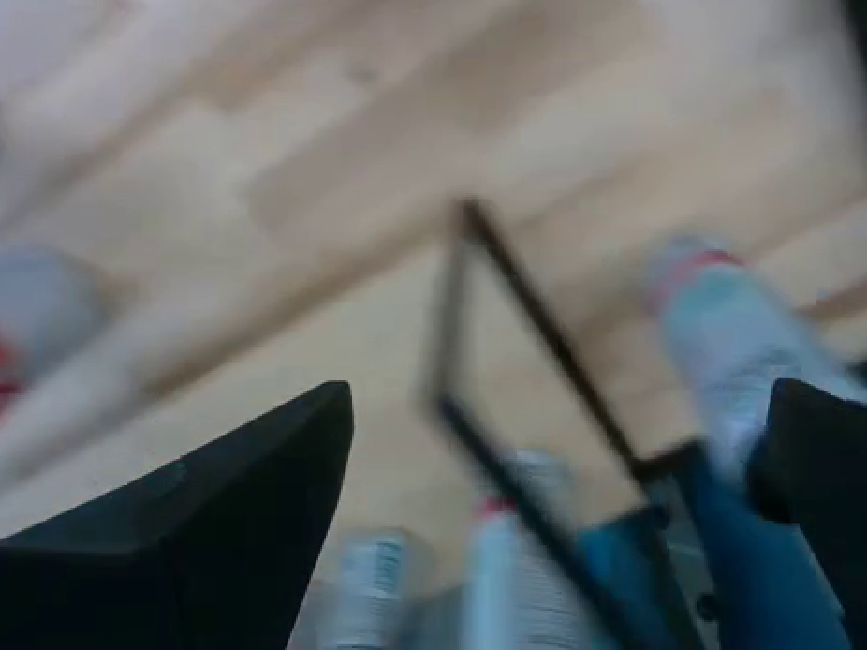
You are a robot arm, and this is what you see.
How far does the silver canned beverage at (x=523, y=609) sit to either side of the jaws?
0.5 cm left.
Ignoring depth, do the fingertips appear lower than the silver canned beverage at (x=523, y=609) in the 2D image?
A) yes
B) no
B
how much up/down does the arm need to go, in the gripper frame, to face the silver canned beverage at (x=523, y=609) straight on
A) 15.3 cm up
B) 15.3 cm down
B
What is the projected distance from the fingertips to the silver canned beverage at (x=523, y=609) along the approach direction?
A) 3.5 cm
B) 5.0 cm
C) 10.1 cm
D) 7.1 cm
C
